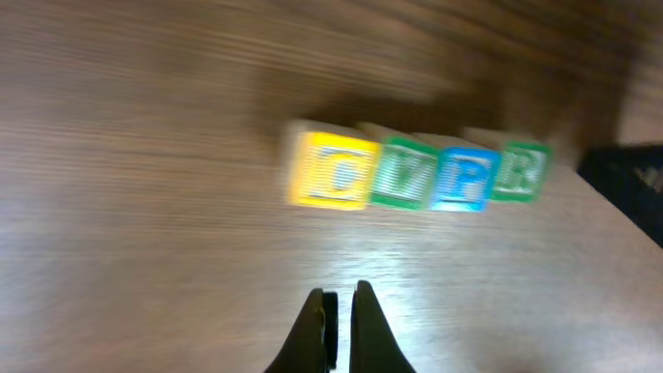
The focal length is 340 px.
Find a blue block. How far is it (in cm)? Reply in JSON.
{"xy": [468, 166], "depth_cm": 14.2}
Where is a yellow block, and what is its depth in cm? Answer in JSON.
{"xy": [335, 167], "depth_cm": 12.6}
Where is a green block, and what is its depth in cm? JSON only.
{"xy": [404, 181], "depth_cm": 13.6}
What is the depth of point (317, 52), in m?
0.140
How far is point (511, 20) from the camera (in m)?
0.159
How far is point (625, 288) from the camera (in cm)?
26.5
